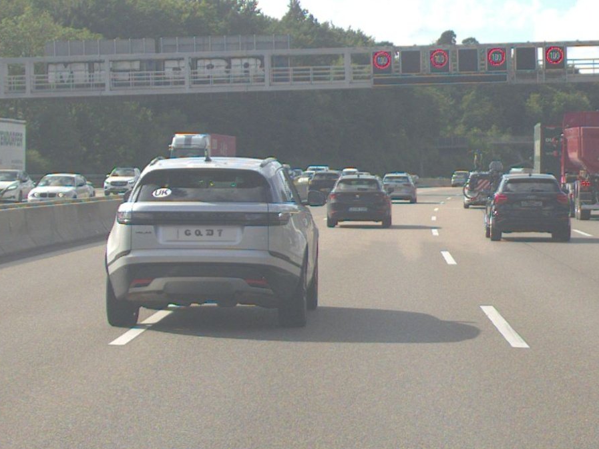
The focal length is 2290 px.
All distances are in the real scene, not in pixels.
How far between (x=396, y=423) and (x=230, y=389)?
220cm

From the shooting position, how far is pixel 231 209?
65.5ft

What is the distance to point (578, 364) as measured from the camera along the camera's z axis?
58.7ft

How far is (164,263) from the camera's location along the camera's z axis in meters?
19.9

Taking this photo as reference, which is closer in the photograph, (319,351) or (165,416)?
(165,416)

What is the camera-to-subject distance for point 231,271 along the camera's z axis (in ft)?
65.5

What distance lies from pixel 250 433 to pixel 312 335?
7647mm

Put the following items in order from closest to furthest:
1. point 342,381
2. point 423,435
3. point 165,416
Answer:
1. point 423,435
2. point 165,416
3. point 342,381

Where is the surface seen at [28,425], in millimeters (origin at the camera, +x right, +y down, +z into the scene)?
(-1607, 1185, 13645)

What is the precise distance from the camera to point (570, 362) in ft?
59.0

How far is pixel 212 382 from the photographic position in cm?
1630

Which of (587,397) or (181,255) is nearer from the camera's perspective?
(587,397)

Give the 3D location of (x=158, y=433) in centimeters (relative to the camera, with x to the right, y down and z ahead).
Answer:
(-81, 120, 1319)

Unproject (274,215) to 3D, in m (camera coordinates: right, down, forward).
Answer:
(-0.22, -0.08, 20.06)

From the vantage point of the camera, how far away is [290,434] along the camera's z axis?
1312cm

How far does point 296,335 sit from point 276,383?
464 centimetres

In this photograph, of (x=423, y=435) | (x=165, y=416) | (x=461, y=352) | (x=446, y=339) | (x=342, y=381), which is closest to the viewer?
(x=423, y=435)

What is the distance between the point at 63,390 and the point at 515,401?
10.2ft

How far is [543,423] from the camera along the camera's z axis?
45.2 ft

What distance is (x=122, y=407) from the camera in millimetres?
14541

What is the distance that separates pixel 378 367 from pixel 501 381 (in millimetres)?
1287

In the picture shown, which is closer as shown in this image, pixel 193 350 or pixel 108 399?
pixel 108 399

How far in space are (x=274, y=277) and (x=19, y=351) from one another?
2.45m
